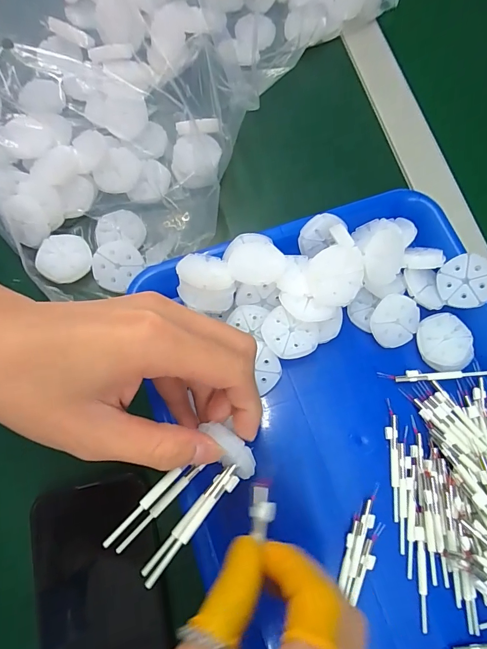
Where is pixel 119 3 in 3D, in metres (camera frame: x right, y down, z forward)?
(-0.112, -0.292, 0.372)

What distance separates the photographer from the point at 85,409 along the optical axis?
0.171 metres

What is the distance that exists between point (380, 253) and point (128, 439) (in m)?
0.199

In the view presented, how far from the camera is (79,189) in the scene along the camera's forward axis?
0.314m

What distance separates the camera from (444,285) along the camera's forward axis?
0.274 metres

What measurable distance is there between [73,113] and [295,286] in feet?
0.863

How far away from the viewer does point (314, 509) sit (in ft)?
0.802

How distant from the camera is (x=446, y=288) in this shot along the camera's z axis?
0.896 feet

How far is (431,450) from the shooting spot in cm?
24.9

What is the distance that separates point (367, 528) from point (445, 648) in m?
0.082

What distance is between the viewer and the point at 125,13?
0.372m

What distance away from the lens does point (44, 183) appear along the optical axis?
0.303 m

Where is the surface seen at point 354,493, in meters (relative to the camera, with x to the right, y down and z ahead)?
(0.074, 0.113, 0.245)

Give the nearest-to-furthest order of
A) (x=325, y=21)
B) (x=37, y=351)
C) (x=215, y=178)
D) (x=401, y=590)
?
(x=37, y=351) < (x=401, y=590) < (x=215, y=178) < (x=325, y=21)

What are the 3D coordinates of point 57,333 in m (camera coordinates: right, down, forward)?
(-0.080, 0.004, 0.170)

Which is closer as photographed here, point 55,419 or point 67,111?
point 55,419

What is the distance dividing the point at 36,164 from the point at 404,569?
1.299 ft

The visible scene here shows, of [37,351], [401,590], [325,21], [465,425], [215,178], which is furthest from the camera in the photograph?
[325,21]

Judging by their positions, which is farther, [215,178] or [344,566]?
[215,178]

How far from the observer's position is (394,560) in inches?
9.12

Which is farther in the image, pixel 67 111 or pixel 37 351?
pixel 67 111

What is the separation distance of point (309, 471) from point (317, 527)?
35mm
